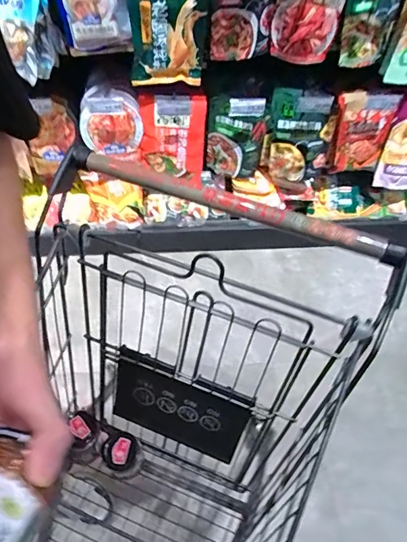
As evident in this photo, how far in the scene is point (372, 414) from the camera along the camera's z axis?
1.241 m

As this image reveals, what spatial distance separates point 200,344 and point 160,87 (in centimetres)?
85.6

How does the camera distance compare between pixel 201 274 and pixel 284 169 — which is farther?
pixel 284 169

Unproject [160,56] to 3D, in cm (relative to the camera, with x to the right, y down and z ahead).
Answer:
(-10.9, -53.6, 106.6)

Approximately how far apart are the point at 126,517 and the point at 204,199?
57.0 centimetres

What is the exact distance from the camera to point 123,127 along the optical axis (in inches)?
48.54

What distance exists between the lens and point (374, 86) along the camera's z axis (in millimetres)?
1182

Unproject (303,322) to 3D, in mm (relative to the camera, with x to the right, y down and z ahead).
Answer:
(116, 61, 485)

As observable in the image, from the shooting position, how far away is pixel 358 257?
1462 mm

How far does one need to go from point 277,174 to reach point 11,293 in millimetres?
1226

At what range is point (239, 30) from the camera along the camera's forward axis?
108.5 cm

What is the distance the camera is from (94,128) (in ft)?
3.993

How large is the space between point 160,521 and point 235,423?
0.852 feet

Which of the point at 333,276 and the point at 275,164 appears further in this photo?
the point at 333,276

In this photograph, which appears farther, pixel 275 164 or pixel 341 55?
pixel 275 164

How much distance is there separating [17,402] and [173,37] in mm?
1009

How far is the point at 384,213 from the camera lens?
156.4 centimetres

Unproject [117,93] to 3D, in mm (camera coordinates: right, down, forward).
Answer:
(-246, -503, 1194)

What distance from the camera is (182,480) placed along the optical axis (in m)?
0.774

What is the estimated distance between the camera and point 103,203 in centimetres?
138.7

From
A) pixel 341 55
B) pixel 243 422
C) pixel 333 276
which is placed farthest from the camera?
pixel 333 276

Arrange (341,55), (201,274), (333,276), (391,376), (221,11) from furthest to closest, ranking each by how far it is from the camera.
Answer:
(333,276), (391,376), (341,55), (221,11), (201,274)

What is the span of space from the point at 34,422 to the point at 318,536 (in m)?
1.049
